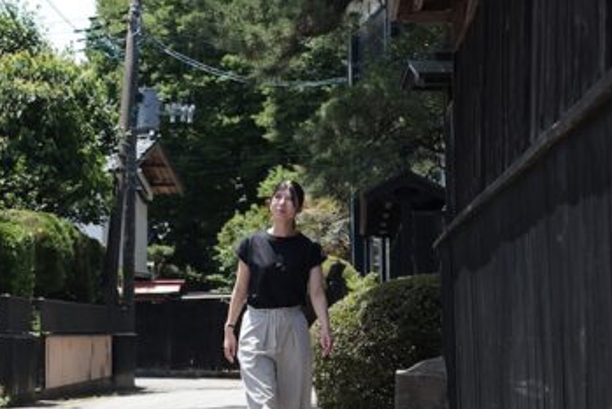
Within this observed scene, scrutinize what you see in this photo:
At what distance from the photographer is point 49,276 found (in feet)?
107

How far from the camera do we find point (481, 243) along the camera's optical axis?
967 centimetres

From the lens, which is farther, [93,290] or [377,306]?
[93,290]

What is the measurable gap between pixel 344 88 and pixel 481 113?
14.8 metres

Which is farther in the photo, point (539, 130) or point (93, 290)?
point (93, 290)

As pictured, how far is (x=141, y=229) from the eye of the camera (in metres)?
57.9

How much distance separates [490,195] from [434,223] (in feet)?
33.7

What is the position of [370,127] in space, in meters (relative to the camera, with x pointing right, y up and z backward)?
(0.97, 1.16, -23.94)

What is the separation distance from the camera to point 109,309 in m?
36.3

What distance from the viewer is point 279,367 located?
445 inches

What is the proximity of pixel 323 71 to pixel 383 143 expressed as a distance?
96.3 ft

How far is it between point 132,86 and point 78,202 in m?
3.26

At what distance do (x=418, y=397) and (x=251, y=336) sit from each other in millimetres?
1404

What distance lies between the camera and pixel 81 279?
3591cm

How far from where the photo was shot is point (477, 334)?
9.95 m

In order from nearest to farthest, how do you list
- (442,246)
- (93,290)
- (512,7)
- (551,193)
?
(551,193)
(512,7)
(442,246)
(93,290)

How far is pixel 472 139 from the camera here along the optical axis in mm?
10824

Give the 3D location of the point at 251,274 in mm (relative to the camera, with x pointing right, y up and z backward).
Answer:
(-393, -505, -11474)

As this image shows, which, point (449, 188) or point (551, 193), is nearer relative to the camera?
point (551, 193)

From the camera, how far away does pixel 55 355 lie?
30380 mm

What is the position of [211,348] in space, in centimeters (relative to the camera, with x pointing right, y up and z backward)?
(-279, -422, -4677)

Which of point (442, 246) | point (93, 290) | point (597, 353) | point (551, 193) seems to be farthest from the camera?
point (93, 290)

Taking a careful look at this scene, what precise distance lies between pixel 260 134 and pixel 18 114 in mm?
26618
